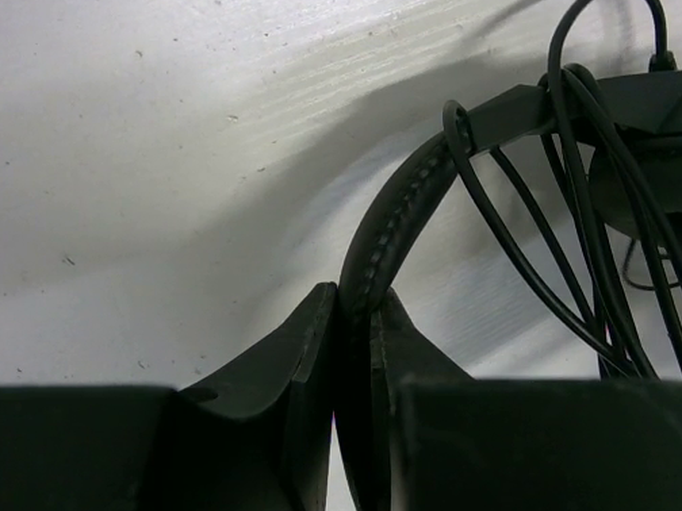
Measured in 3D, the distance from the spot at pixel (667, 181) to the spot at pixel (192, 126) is 129 millimetres.
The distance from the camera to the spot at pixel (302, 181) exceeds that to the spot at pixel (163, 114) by 24 millimetres.
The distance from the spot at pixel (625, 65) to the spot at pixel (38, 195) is 197 millimetres.
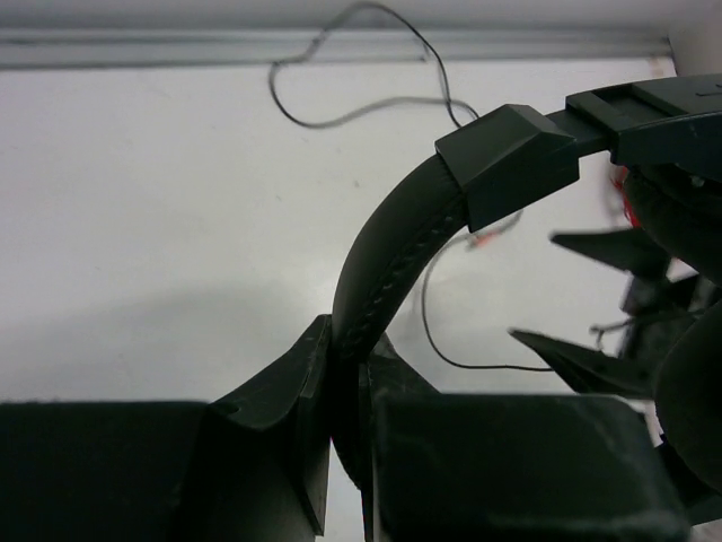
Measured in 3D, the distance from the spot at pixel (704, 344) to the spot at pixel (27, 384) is 524 millimetres.
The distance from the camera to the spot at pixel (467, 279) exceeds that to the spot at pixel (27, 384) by 160 millimetres.
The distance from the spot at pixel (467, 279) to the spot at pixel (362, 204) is 169 millimetres.
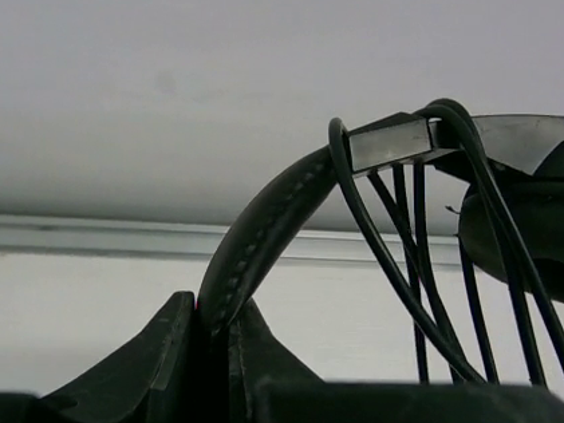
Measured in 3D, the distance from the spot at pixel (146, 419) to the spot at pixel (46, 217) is 602 millimetres.
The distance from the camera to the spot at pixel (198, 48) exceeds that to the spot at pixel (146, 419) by 371 millimetres.
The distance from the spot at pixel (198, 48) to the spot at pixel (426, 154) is 337 millimetres.
